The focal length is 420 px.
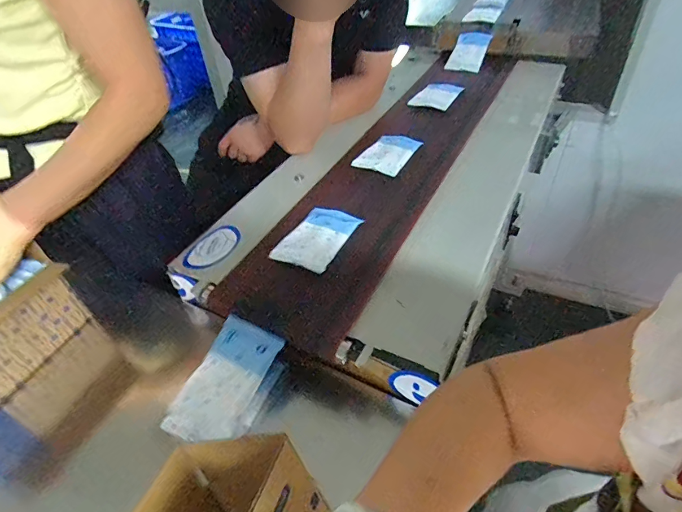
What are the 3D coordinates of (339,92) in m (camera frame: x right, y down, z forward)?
(-0.004, -0.358, 0.928)

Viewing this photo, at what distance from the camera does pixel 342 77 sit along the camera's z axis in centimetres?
90.4

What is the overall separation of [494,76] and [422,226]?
0.46 metres

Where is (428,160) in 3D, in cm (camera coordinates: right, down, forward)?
(23.1, -25.0, 110.9)

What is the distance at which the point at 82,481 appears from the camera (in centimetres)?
79.0

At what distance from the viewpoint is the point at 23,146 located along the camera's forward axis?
0.57 meters

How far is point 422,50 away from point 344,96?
324 millimetres

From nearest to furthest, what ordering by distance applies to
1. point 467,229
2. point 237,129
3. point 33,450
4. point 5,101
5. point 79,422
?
point 5,101, point 33,450, point 79,422, point 237,129, point 467,229

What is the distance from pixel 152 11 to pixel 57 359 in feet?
5.58

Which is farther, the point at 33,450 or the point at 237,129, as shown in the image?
the point at 237,129

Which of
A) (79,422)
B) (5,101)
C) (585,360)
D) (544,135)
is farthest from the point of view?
(544,135)

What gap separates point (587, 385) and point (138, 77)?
1.843 ft

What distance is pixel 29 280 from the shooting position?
22.12 inches

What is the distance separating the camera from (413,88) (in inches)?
42.04

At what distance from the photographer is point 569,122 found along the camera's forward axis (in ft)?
3.83

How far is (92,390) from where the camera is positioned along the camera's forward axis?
27.39 inches

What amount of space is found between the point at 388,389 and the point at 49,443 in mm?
525

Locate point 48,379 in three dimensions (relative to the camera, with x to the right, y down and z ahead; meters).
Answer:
(-0.427, 0.180, 0.615)

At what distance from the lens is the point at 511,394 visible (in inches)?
12.69

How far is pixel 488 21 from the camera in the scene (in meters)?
1.06

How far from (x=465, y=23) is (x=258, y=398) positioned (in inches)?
43.05

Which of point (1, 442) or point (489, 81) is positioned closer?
point (1, 442)
